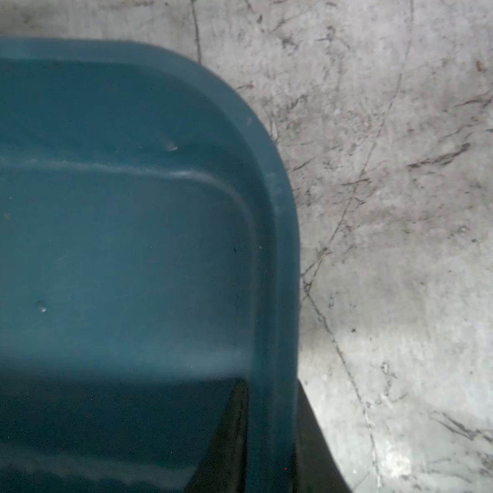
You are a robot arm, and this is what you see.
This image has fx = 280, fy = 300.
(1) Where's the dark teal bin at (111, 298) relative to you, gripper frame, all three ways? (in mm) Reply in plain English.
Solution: The end effector reaches the dark teal bin at (111, 298) with its fingertips after moving 76 mm left, 5 mm up and 44 mm forward.
